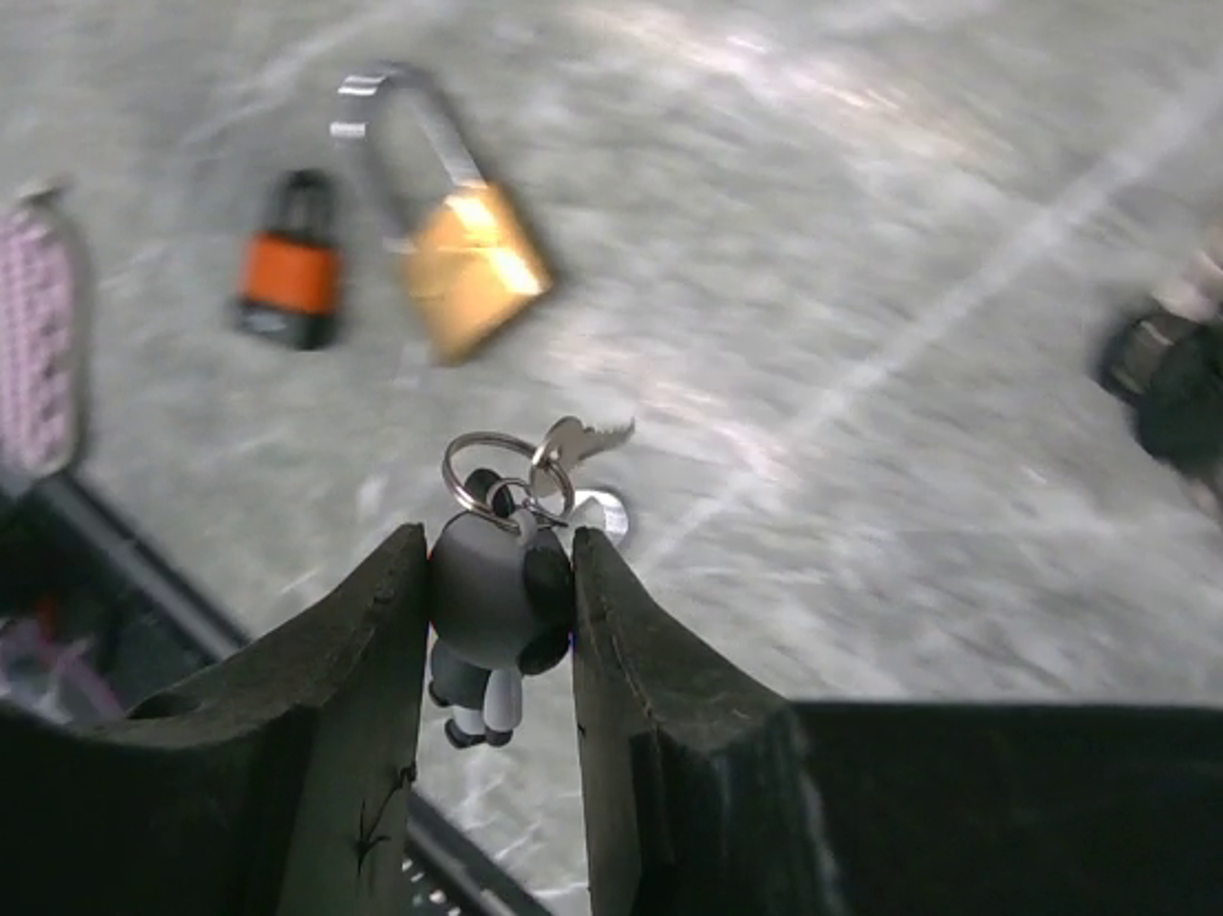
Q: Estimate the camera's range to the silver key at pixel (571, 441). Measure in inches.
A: 7.3 inches
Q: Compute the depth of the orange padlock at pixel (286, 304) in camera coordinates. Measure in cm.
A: 36.1 centimeters
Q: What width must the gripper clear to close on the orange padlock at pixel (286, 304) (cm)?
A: 4.0 centimeters
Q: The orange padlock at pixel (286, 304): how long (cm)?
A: 7.2 centimeters
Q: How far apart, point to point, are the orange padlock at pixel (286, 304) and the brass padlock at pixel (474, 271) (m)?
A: 0.095 meters
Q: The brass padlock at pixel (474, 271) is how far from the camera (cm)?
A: 31.1 centimeters
